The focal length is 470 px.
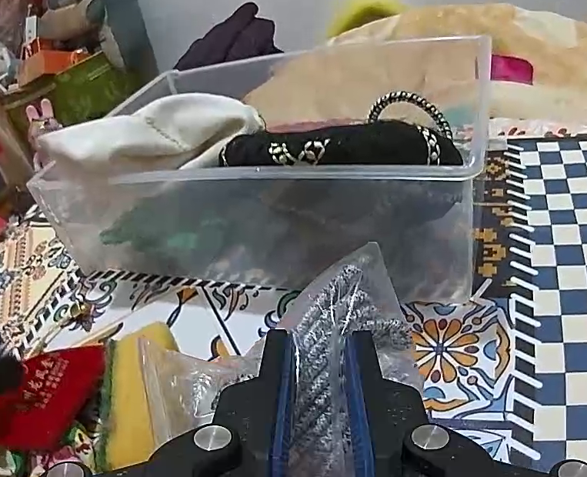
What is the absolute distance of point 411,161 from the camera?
0.181 m

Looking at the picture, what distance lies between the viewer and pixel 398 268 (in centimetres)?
20.0

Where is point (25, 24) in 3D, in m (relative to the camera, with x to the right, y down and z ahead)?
(-1.135, -0.889, 1.618)

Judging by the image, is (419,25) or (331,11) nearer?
(419,25)

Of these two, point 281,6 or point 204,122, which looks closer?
point 204,122

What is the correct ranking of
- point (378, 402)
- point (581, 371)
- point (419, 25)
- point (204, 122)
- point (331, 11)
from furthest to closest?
point (331, 11) > point (419, 25) > point (204, 122) > point (581, 371) > point (378, 402)

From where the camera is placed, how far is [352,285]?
13.0 cm

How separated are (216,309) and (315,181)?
0.330 ft

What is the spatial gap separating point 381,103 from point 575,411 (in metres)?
0.230

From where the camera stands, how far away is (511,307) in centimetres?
19.4

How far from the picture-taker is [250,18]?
1.057 metres

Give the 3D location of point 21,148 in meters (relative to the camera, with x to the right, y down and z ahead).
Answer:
(-1.109, -0.358, 1.684)

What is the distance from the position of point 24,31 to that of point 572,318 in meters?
2.074

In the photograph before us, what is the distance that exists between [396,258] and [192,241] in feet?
0.346

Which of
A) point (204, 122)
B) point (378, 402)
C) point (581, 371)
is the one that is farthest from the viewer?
point (204, 122)

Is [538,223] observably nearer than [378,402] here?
No

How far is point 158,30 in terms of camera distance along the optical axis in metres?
1.749

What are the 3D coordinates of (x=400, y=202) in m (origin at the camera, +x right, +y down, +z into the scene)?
(0.040, -0.013, 0.174)

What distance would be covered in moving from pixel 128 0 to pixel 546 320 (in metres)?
1.883

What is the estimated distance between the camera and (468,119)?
0.297 meters

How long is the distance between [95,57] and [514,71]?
149.7 cm

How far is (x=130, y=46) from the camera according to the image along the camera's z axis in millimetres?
1660

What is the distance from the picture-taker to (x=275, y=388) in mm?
93
